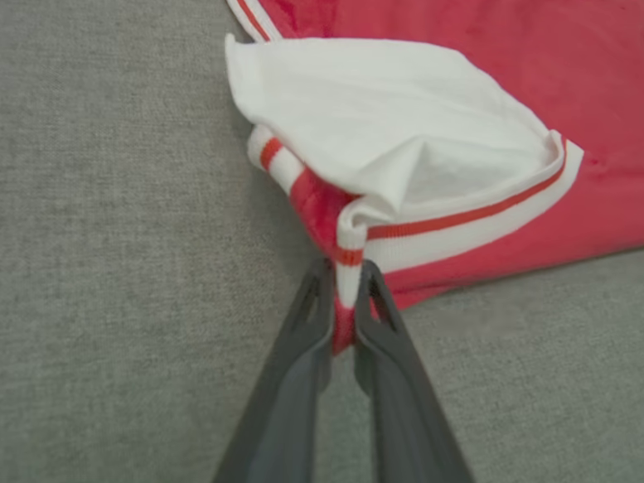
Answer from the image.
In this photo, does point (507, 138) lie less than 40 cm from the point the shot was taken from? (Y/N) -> Y
